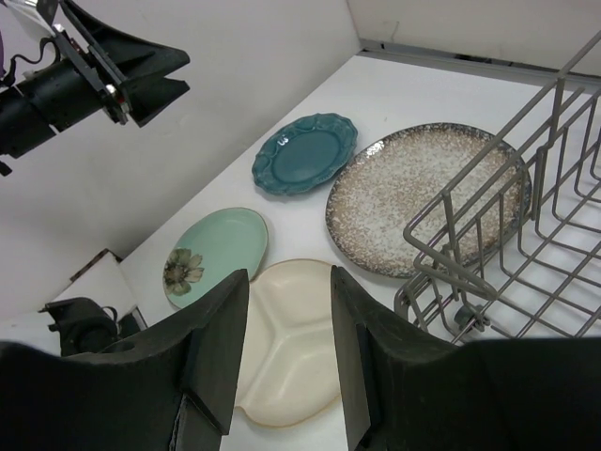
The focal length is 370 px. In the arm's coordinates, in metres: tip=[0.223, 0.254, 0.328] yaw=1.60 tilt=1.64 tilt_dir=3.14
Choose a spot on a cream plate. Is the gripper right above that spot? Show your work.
Cream plate: at (288, 370)
Where the gripper would land: below the image
Offset right in the image ≈ -0.129 m
Offset up in the image ≈ 0.094 m
Image right, in the arm's axes = (cos(yaw), sin(yaw)) = (cos(1.60), sin(1.60)) = (-0.029, 1.000)
Image up, in the arm's axes = (-sin(yaw), cos(yaw)) = (-1.000, -0.029)
Move = offset right × image right + offset up × image up = -0.129 × (-0.029, 1.000) + 0.094 × (-1.000, -0.029) = (-0.090, -0.132) m
Target = tip + move = (0.223, 0.254) + (-0.090, -0.132) = (0.133, 0.122) m
Distance to move = √((-0.090)² + (-0.132)²) = 0.160 m
Lined up (within 0.02 m)? 0.160 ≥ 0.02, so no
